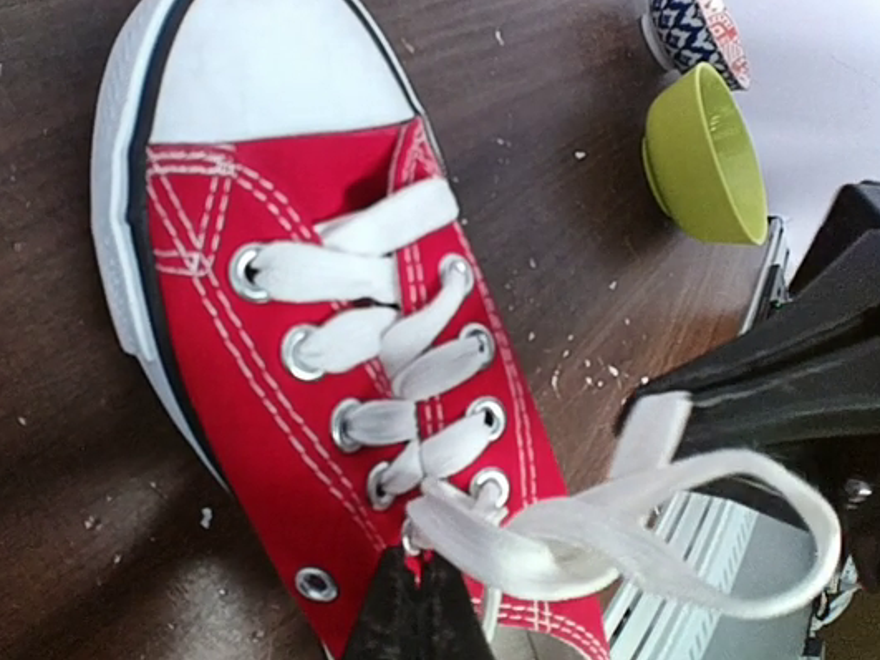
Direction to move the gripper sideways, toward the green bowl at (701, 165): right.
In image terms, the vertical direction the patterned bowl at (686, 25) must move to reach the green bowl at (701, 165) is down.
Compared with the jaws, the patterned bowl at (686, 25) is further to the right in the image.
